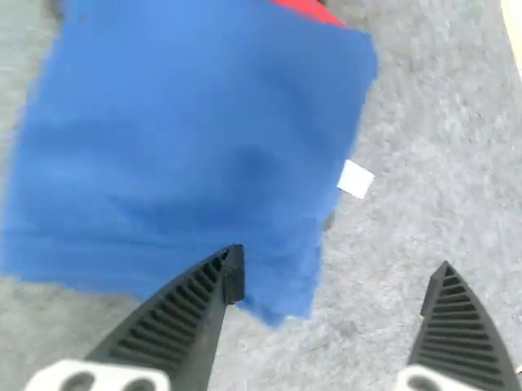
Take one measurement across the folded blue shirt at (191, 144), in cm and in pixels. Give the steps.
Physical size ≈ 15.0 cm
Edge pixels: (24, 113), (340, 172)
Size in the image = √((340 - 24)² + (172 - 113)²) = 321 px
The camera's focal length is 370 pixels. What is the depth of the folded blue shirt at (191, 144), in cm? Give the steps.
Depth = focal length · physical size / size in the image = 370 · 15.0 / 321 = 17.3 cm
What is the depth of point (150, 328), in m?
0.09
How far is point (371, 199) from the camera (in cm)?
26.2
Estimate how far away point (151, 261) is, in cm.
17.8
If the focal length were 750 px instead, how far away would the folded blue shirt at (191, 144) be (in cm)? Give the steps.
Depth = focal length · physical size / size in the image = 750 · 15.0 / 321 = 35.0 cm
